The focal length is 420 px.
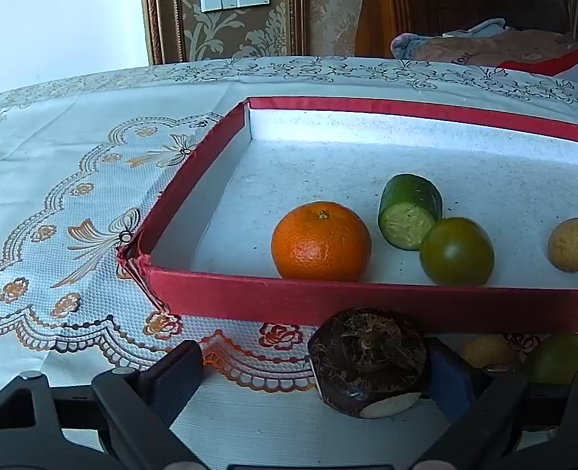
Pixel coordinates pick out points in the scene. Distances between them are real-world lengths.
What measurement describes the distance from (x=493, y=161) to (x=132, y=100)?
376mm

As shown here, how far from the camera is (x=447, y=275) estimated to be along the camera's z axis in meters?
0.17

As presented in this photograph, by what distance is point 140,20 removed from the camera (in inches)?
29.66

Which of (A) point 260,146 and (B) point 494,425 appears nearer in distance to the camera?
(B) point 494,425

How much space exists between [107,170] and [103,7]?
62.1 centimetres

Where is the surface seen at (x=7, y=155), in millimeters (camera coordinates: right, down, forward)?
(-281, -80, 350)

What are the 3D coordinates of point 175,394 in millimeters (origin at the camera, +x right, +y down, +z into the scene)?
(-34, 47, 116)

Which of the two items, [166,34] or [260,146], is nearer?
[260,146]

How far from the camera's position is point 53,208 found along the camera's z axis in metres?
0.26

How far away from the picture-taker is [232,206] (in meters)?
0.25

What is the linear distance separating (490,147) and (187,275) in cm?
25.3

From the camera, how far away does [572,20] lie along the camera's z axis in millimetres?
2194

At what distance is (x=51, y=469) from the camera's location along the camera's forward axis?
0.05 meters

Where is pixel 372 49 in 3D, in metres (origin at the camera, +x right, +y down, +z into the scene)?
(0.235, -0.537, 1.134)

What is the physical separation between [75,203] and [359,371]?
226mm

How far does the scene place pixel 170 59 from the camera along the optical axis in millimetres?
814

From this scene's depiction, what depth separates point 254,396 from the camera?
149 millimetres

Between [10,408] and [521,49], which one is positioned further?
[521,49]

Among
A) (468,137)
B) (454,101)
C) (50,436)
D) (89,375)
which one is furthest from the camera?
(454,101)

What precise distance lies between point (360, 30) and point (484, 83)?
76.1 centimetres

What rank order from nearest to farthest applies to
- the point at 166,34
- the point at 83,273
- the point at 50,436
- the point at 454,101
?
the point at 50,436 → the point at 83,273 → the point at 454,101 → the point at 166,34

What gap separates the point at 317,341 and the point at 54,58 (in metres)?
0.84

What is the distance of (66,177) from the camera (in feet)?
0.98
